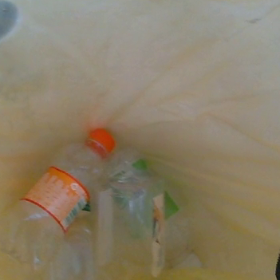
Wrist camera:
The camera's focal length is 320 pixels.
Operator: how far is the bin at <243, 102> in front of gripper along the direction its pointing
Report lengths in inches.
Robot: It's 5.7 inches.
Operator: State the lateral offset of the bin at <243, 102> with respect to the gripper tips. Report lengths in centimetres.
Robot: Roughly 8.2 centimetres to the right for the bin at <243, 102>.
